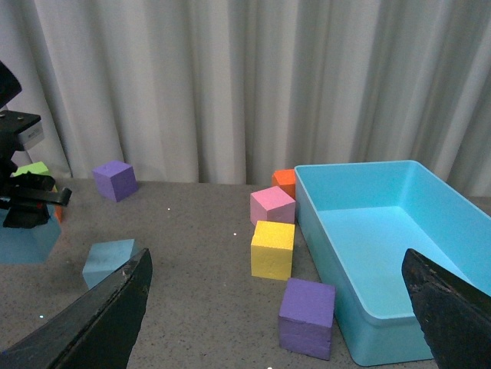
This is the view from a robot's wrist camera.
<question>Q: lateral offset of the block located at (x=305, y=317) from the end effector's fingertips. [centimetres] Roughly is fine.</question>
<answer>The lateral shift required before the jaws line up with the block located at (x=305, y=317) is 6 cm right.</answer>
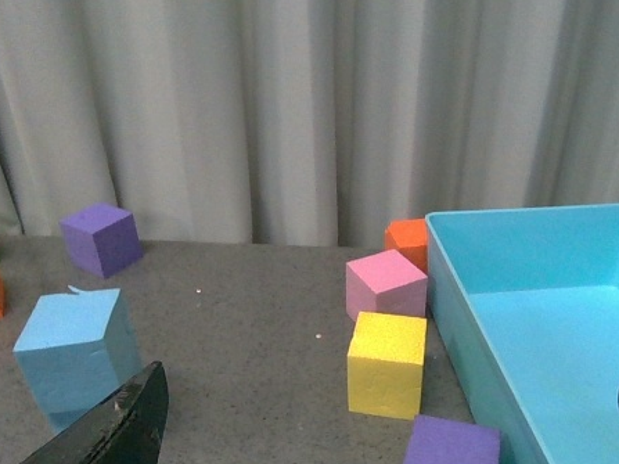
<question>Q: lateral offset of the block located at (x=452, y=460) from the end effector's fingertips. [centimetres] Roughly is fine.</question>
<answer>The lateral shift required before the jaws line up with the block located at (x=452, y=460) is 6 cm right.</answer>
